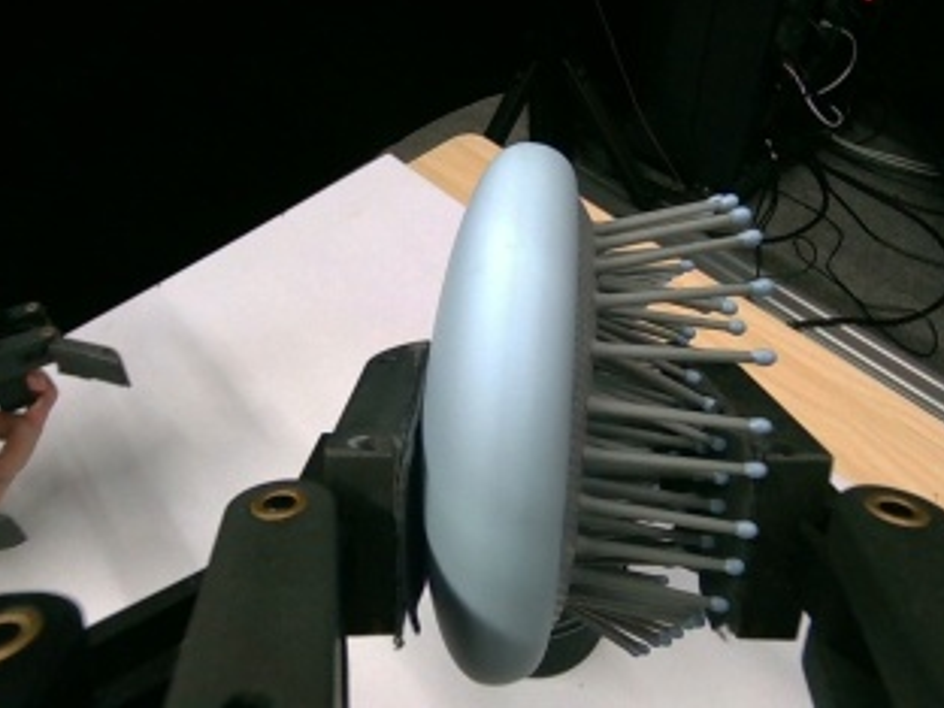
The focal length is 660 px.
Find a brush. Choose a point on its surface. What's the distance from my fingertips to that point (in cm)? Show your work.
Where the fingertips would meet: pixel (532, 383), depth ≈ 11.2 cm
Brush: pixel (540, 564), depth ≈ 7.0 cm
Forward = object depth − fingertip depth = 7.0 − 11.2 = -4.2 cm
Right of the fingertips ≈ -0.2 cm
Down from the fingertips ≈ 1.7 cm
Distance = √(forward² + right² + down²) = √((-4.2)² + (-0.2)² + 1.7²) = 4.5 cm
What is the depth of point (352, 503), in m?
0.073
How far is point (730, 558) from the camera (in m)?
0.078
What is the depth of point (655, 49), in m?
1.344
